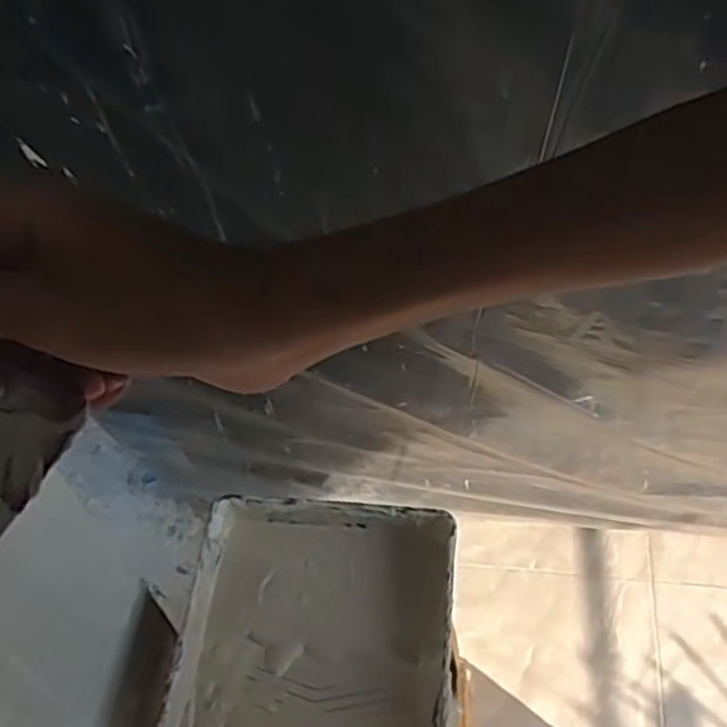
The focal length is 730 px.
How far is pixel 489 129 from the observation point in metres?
0.542

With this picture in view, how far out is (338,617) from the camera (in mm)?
774

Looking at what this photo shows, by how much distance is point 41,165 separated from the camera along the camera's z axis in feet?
2.148

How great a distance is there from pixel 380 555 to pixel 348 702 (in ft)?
0.512

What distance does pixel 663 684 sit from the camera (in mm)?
1106

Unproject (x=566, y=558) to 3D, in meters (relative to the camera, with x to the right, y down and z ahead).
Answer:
(0.366, 0.351, 1.261)

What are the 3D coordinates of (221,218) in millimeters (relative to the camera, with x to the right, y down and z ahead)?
(-122, -124, 686)

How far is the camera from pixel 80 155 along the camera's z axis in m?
0.648

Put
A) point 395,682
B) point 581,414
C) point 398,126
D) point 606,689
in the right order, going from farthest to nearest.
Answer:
point 606,689, point 581,414, point 395,682, point 398,126

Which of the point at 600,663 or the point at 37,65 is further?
the point at 600,663

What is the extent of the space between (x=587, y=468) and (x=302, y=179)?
2.080 feet

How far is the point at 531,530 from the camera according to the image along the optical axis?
1.295 metres

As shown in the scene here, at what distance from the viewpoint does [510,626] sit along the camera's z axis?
120.5 cm

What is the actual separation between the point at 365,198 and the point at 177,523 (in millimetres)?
958

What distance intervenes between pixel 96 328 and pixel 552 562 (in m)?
1.174

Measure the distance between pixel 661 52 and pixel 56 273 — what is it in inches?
17.04

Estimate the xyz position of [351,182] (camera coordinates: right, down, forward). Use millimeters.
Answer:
(-7, -144, 622)

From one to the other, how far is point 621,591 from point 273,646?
72.0 centimetres

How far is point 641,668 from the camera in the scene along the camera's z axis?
1122 millimetres

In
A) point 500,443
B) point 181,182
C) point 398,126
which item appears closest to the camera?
point 398,126

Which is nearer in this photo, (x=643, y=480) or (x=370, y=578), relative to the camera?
(x=370, y=578)

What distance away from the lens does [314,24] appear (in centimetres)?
50.4

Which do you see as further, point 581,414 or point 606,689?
point 606,689
